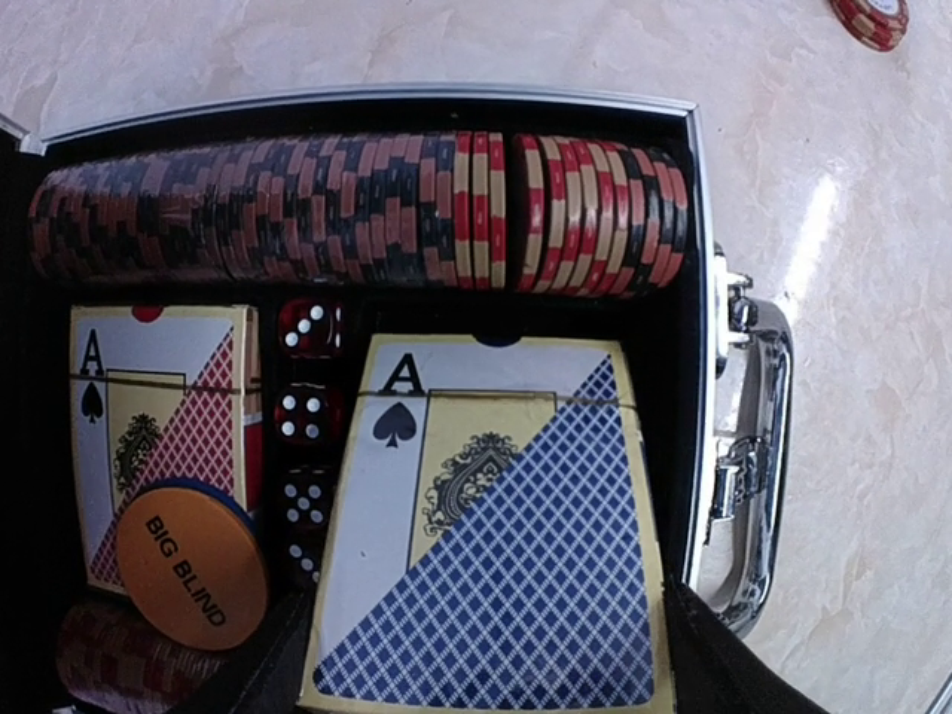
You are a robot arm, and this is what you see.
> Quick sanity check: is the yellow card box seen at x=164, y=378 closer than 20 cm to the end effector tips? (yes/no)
Yes.
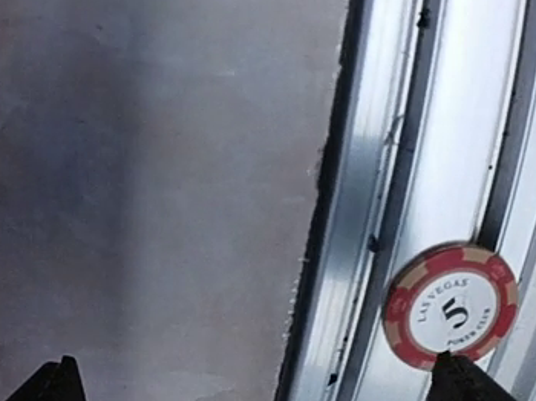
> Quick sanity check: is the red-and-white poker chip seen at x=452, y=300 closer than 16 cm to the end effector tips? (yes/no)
Yes.
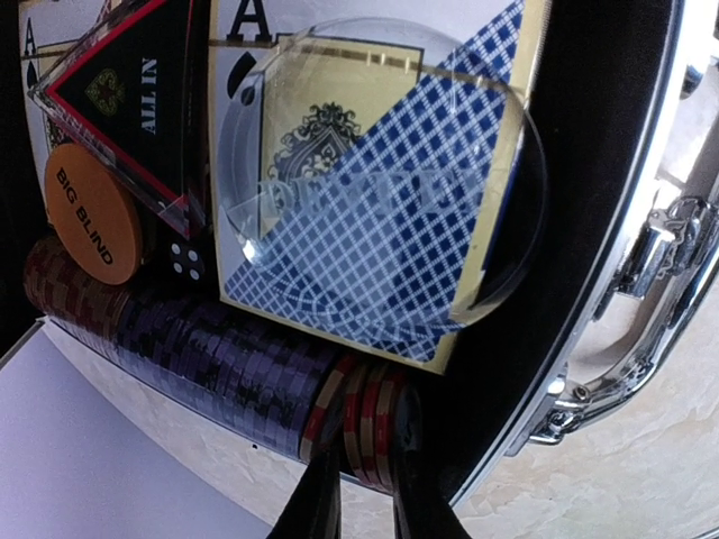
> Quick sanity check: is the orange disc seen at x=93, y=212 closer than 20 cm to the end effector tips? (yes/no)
Yes.
